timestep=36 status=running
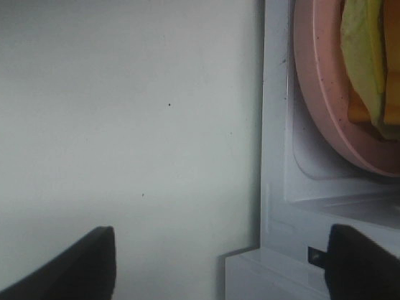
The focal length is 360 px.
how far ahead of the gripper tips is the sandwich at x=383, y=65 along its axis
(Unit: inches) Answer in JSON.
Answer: {"estimate_in": 7.4}
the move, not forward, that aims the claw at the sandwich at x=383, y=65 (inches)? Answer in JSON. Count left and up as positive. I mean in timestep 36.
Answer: {"left_in": -5.2, "up_in": 1.6}
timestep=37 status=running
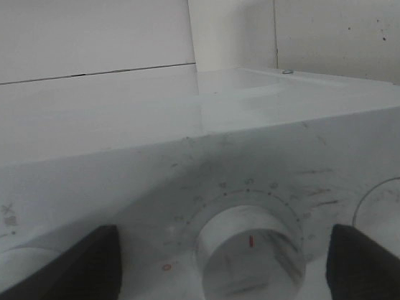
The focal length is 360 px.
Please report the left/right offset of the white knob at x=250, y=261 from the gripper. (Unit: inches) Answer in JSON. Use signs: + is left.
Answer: {"left_in": -0.4}
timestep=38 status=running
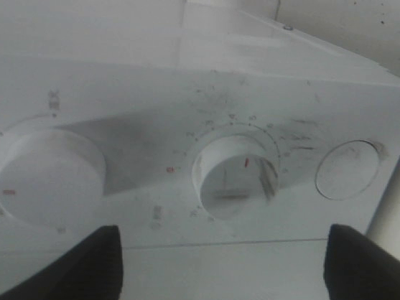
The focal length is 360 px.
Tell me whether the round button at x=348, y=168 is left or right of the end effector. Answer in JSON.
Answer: {"estimate": "right"}
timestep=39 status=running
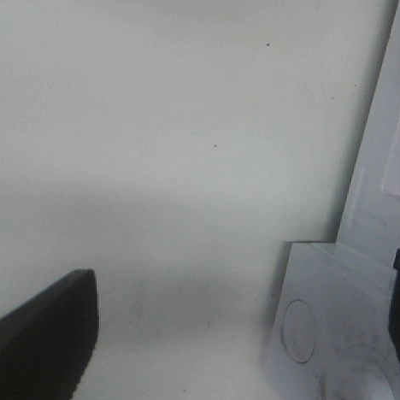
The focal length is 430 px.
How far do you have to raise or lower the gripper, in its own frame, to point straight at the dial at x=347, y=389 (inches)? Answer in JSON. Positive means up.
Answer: {"up_in": -3.4}
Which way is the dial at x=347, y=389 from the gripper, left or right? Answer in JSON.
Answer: {"estimate": "right"}
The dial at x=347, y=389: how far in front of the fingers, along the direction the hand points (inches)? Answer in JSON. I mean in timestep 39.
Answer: {"estimate_in": 2.1}
